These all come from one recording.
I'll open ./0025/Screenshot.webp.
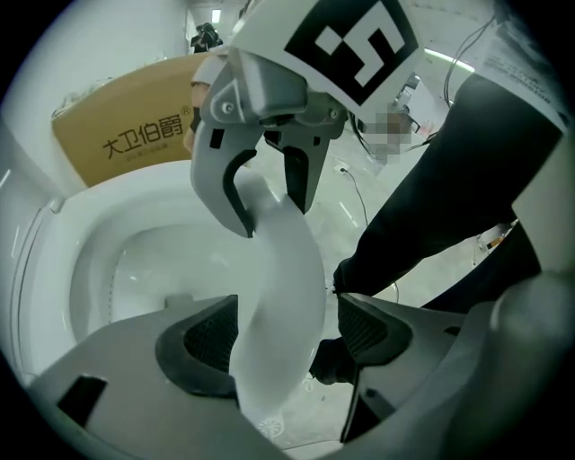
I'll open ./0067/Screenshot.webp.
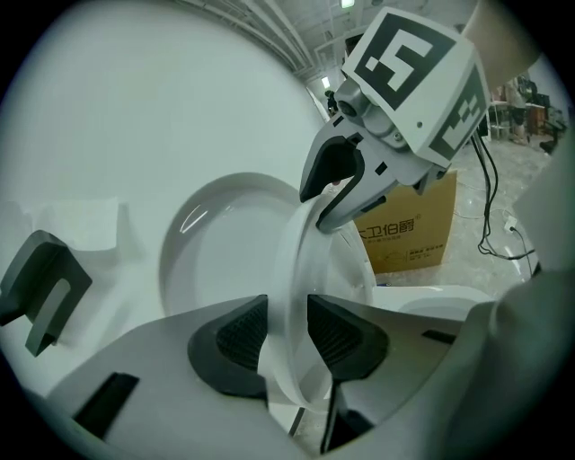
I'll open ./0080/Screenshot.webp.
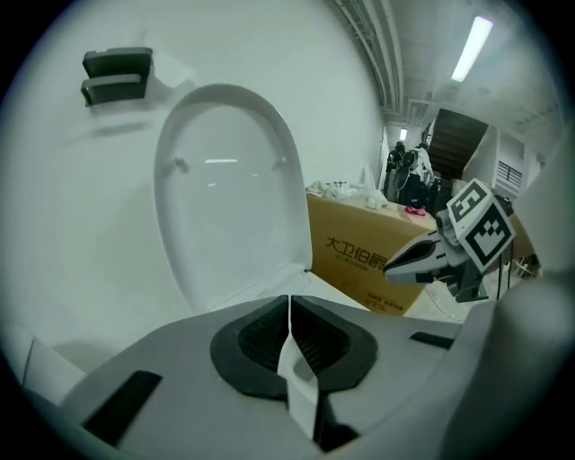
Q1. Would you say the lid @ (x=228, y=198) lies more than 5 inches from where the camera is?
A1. yes

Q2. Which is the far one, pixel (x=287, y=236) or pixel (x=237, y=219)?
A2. pixel (x=287, y=236)

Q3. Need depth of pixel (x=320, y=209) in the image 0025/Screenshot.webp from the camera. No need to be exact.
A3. roughly 31 inches

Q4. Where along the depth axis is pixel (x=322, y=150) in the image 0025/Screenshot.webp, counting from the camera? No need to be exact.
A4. roughly 5 inches

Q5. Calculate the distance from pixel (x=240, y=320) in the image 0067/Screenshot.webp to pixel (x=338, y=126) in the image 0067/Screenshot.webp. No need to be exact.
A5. roughly 7 inches

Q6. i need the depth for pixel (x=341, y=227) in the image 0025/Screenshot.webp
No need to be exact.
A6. roughly 30 inches

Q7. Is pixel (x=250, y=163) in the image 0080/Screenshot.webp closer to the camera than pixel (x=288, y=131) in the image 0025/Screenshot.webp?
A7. no

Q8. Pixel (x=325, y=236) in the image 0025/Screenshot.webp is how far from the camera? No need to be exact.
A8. roughly 28 inches

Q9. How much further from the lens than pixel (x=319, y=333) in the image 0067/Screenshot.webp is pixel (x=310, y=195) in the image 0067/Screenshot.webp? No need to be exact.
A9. roughly 4 inches

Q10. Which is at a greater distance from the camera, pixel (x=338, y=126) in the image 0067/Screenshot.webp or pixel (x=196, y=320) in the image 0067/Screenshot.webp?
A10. pixel (x=338, y=126) in the image 0067/Screenshot.webp

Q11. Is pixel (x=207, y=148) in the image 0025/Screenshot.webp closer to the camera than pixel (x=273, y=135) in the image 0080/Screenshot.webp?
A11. yes

